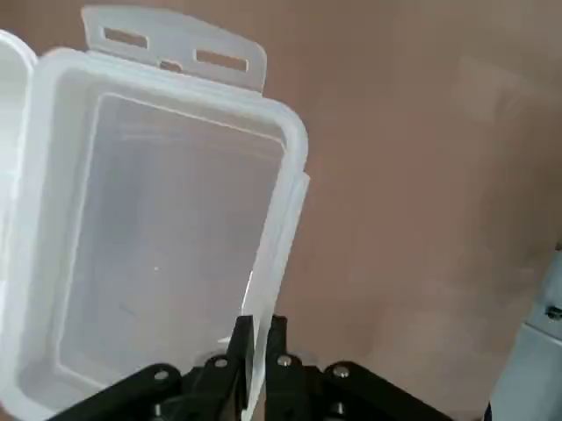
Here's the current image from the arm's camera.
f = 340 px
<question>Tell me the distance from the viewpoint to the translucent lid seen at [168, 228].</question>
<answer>About 213 millimeters.</answer>
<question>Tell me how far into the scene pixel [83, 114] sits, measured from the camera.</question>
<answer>About 192 millimeters.</answer>
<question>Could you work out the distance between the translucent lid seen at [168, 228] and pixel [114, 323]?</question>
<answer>About 74 millimeters.</answer>
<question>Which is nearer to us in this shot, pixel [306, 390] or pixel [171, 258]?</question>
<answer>Pixel [306, 390].</answer>
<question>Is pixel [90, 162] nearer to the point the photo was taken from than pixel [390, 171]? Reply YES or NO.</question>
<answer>YES.</answer>
